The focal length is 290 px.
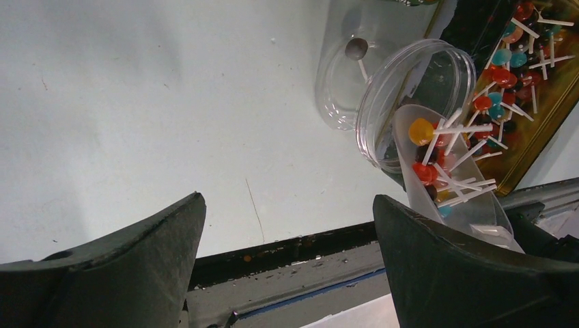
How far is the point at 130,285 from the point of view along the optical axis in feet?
0.26

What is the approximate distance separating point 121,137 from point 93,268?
0.401ft

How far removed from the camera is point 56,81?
0.466 feet

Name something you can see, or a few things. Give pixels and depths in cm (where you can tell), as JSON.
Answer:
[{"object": "table", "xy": [136, 102], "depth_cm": 16.3}, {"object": "gold tray", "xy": [546, 116], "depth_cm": 29.7}, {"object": "clear jar", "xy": [341, 89]}, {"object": "candies", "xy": [437, 160], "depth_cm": 17.2}]

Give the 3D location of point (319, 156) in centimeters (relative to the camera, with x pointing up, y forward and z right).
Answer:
(0.7, 24.2, 2.3)

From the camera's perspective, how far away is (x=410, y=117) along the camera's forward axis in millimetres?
173

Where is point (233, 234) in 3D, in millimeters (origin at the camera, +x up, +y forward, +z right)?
(-58, 244, -49)

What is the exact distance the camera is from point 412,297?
4.01 inches

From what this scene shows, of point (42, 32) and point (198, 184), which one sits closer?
point (42, 32)

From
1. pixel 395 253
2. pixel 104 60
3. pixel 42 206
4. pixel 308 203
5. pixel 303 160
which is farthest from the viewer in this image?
pixel 308 203

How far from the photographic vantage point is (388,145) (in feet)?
0.59

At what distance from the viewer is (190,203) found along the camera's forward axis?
5.01 inches

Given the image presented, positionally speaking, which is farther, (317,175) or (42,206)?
(317,175)

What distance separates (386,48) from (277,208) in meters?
0.15

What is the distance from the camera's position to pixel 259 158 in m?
0.22

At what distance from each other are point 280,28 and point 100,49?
0.318ft

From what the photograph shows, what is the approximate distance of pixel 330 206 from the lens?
281 millimetres

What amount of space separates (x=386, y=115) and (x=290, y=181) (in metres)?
0.10
